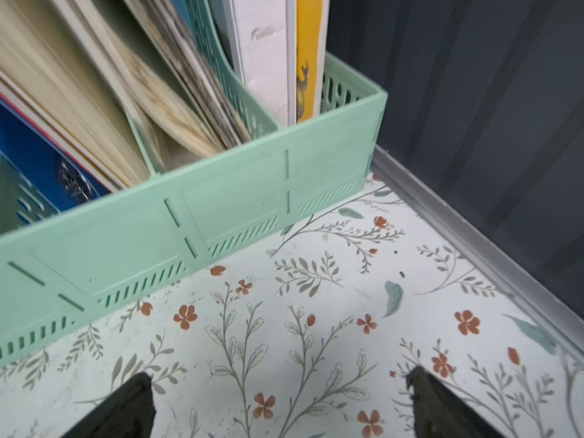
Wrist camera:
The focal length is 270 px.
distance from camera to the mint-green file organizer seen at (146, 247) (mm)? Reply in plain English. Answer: It's roughly 183 mm from the lens.
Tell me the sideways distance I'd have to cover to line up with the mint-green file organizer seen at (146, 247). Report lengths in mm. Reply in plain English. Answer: 96 mm to the left or so.
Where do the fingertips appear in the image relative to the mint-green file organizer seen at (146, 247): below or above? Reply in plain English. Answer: In the image, the fingertips are below the mint-green file organizer seen at (146, 247).
